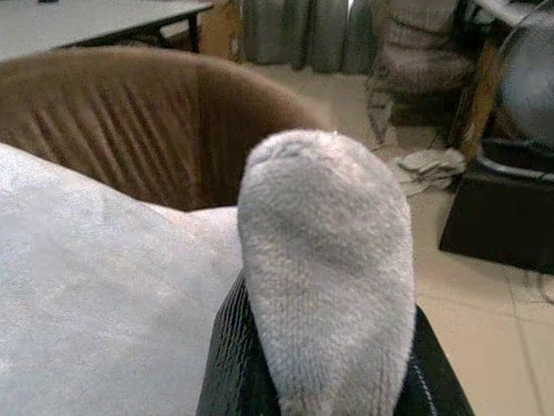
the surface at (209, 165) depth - 83.4 cm.
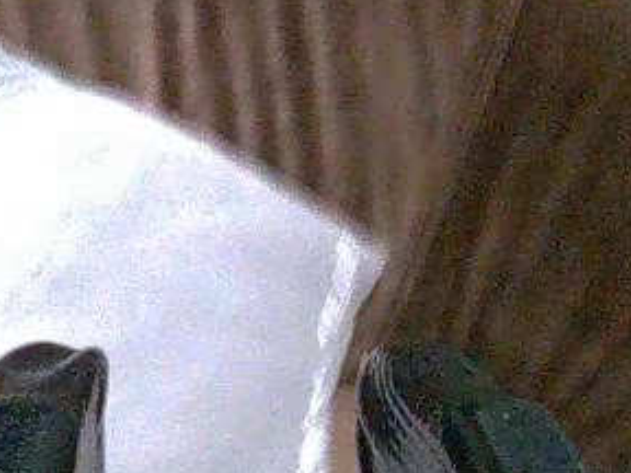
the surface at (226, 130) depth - 52.9 cm.
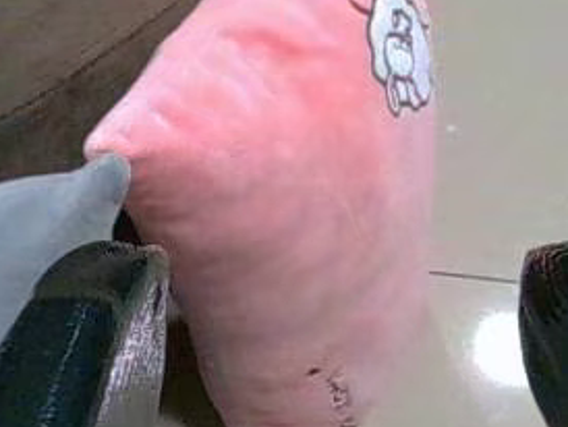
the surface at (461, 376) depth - 67.9 cm.
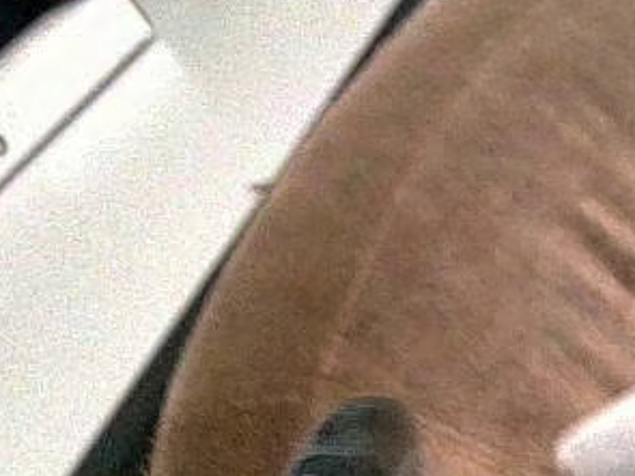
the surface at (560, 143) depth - 42.1 cm.
